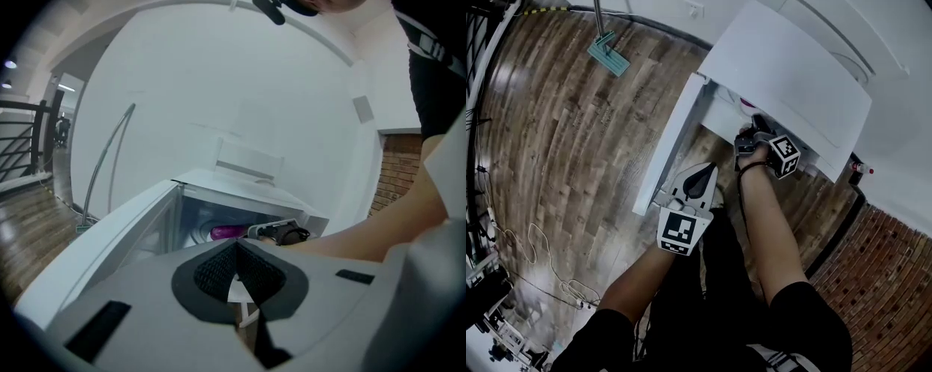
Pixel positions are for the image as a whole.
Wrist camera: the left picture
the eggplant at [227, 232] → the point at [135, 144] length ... 67 centimetres.
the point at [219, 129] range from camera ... 52 centimetres.
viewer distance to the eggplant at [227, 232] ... 35 centimetres.
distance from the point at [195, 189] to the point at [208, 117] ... 44 centimetres.
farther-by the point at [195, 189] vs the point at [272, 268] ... 19 centimetres.
